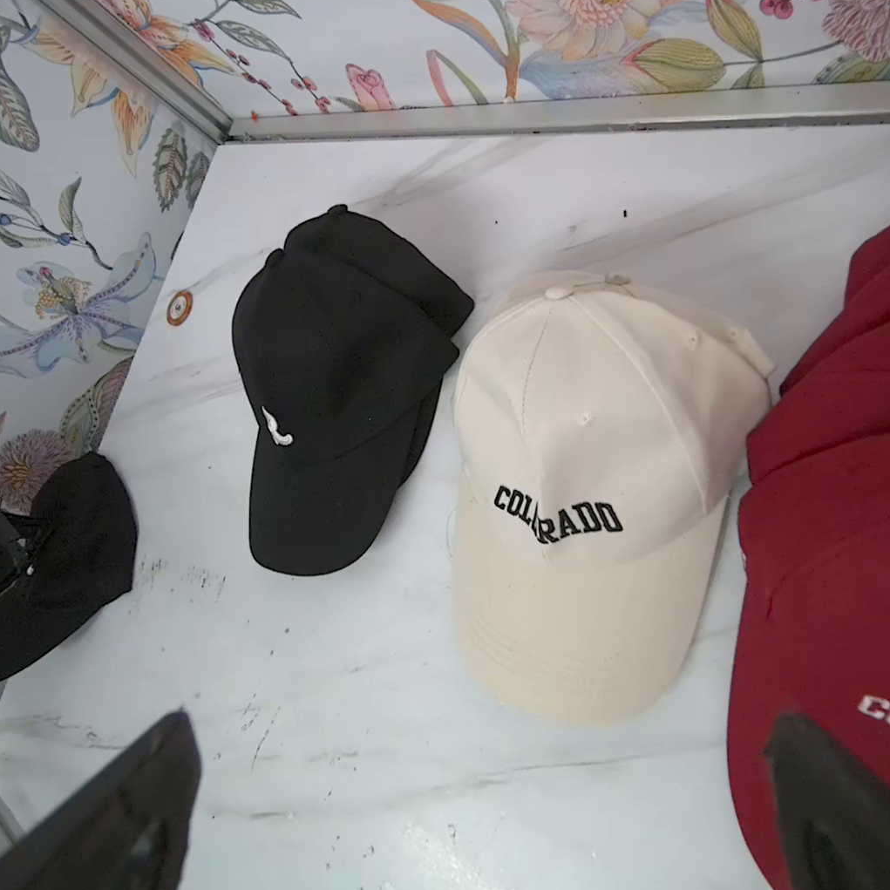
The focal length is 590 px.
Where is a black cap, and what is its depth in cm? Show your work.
Location: (352, 315)
Edge pixels: (261, 565), (385, 226)
Apparent size = √((385 − 261)² + (565 − 226)²) = 361 px
True size ≈ 26.5 cm
Distance = focal length × true size / apparent size = 590 × 26.5 / 361 = 43.3 cm
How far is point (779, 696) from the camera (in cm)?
28.6
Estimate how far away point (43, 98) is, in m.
0.609
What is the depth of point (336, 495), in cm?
45.1
